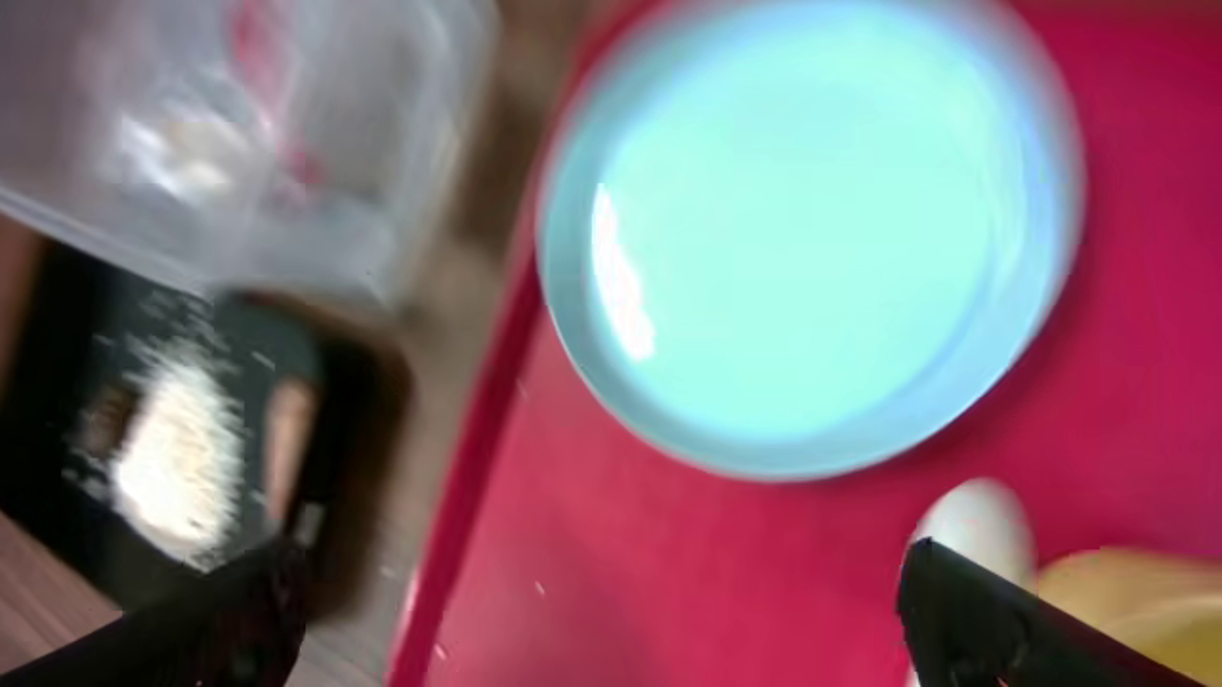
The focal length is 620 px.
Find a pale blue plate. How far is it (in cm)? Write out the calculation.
Position in the image: (812, 228)
Opposite edges: (541, 240), (1077, 240)
Span in pixels = 1077 - 541 = 536 px
Real span ≈ 19.2 cm
Depth = focal length × real span / span in pixels = 620 × 19.2 / 536 = 22.2 cm
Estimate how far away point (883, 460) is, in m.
0.23
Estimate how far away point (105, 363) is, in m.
0.41
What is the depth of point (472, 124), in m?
0.31
